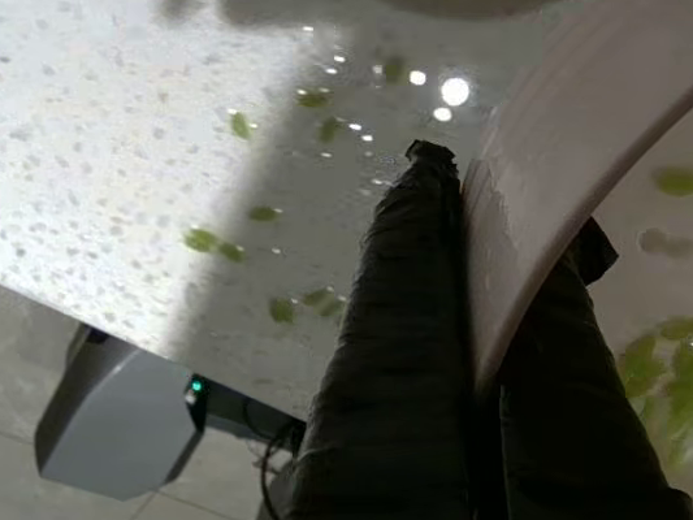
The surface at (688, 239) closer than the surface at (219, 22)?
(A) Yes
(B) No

(A)

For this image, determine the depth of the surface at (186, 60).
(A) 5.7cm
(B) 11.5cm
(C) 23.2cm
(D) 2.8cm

(C)

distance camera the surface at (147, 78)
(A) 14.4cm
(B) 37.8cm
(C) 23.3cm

(C)

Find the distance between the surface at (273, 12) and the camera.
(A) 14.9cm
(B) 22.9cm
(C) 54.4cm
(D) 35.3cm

(B)

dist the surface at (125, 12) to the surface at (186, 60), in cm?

2.0cm.

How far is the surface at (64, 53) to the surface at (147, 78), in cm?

2.2cm.

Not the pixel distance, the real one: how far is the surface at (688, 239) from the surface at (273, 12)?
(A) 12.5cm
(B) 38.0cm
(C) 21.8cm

(A)

